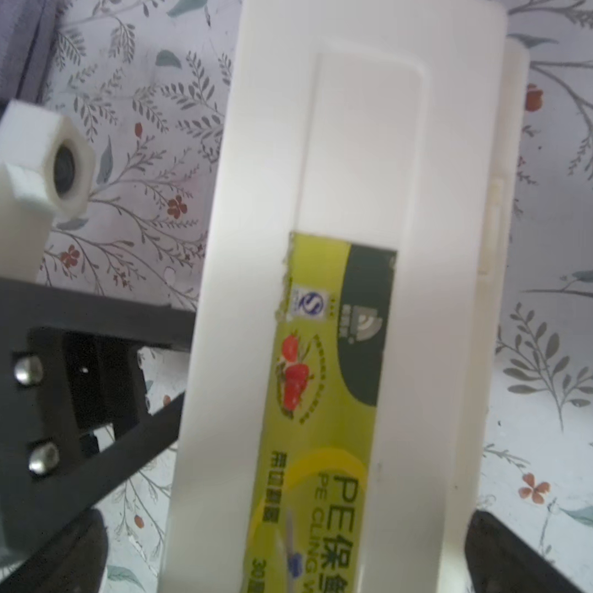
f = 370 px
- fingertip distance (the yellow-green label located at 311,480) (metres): 0.015
